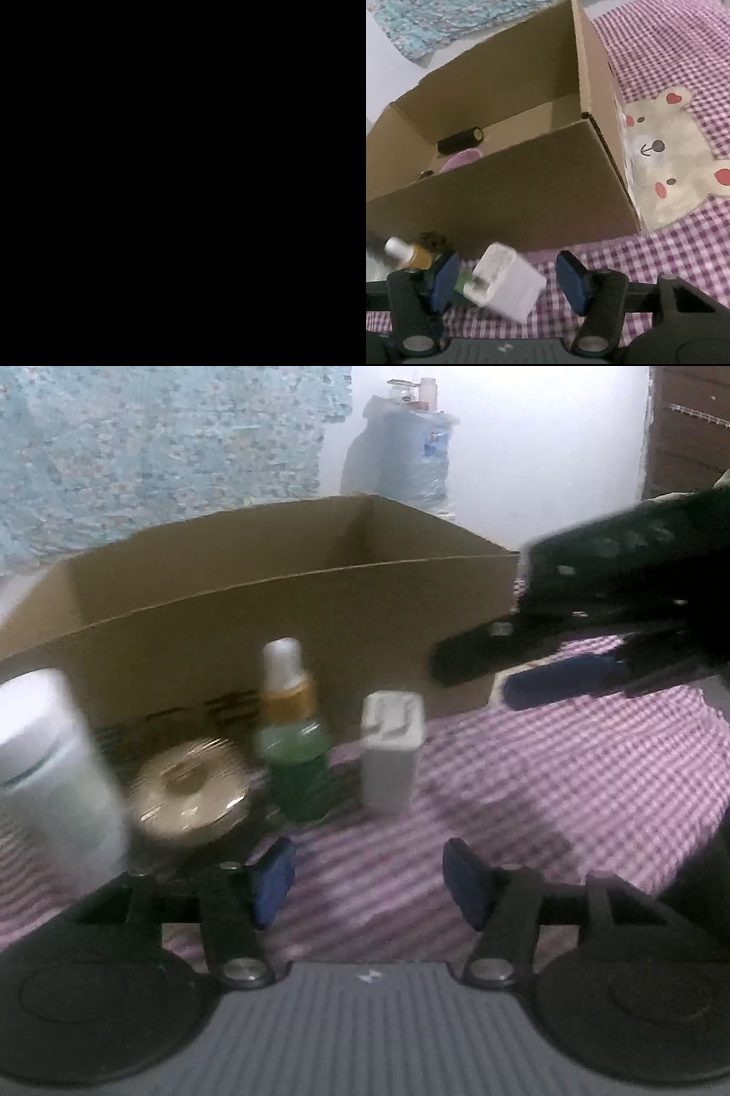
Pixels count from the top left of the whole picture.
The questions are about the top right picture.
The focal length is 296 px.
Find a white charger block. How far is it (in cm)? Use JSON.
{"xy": [508, 282], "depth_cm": 18.6}
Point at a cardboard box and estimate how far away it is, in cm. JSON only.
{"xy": [486, 198], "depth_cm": 18.5}
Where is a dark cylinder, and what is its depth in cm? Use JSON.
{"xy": [460, 141], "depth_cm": 40.2}
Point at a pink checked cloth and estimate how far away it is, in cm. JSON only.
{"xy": [720, 262], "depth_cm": 14.8}
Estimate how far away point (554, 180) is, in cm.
16.3
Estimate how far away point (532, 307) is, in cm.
20.8
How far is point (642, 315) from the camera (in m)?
0.157
